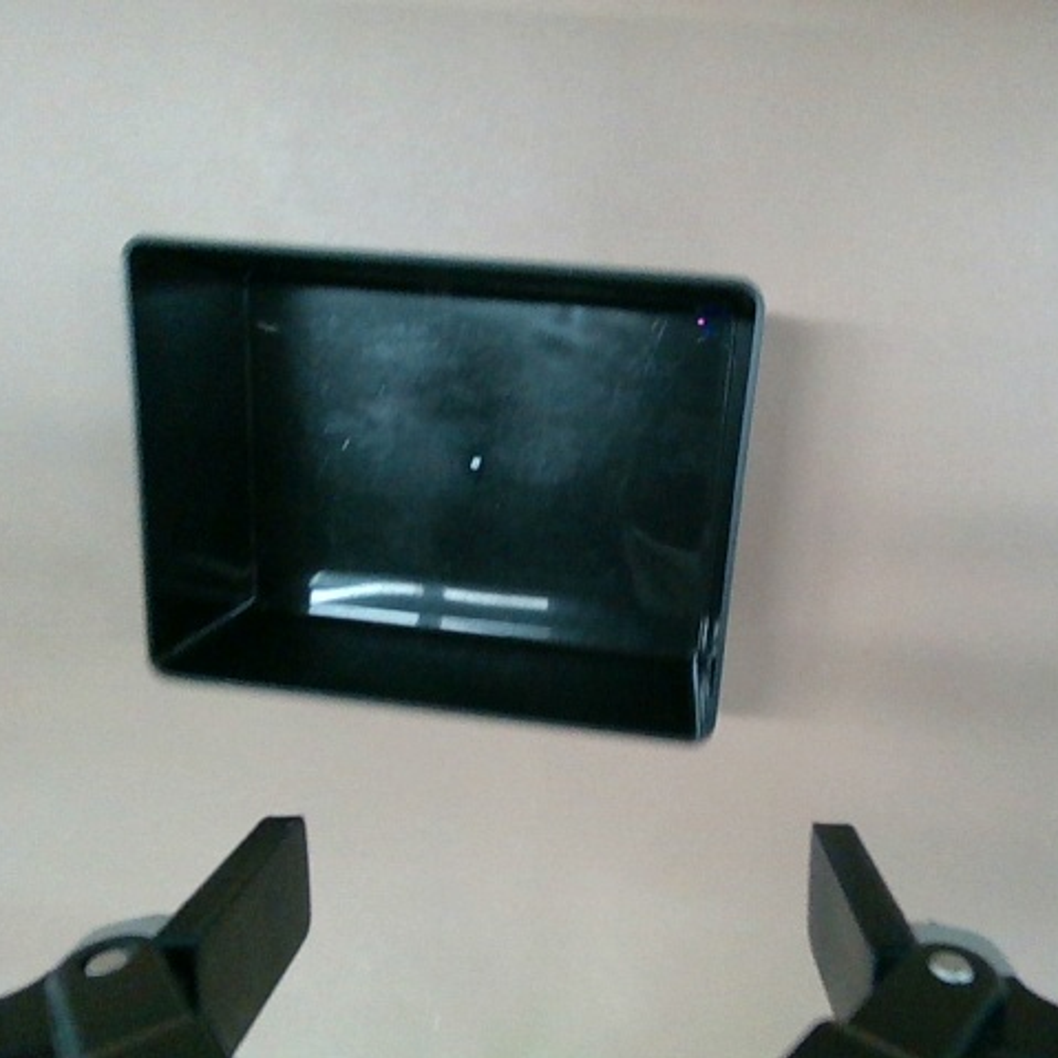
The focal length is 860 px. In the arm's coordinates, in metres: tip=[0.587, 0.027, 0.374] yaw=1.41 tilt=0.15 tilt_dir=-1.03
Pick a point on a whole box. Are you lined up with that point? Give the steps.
Whole box: at (445, 506)
Going straight down, the gripper lands at: (668, 505)
Offset right in the picture ≈ -0.138 m
Offset up in the picture ≈ -0.002 m
Picture right, in the arm's axes = (cos(yaw), sin(yaw)) = (cos(1.41), sin(1.41)) = (0.160, 0.987)
Picture up, in the arm's axes = (-sin(yaw), cos(yaw)) = (-0.987, 0.160)
Move = offset right × picture right + offset up × picture up = -0.138 × (0.160, 0.987) + (-0.002) × (-0.987, 0.160) = (-0.020, -0.137) m
Goal = tip + move = (0.587, 0.027) + (-0.020, -0.137) = (0.567, -0.110) m
Length of the move = √((-0.020)² + (-0.137)²) = 0.138 m
Lined up (within 0.02 m)? 0.138 ≥ 0.02, so no
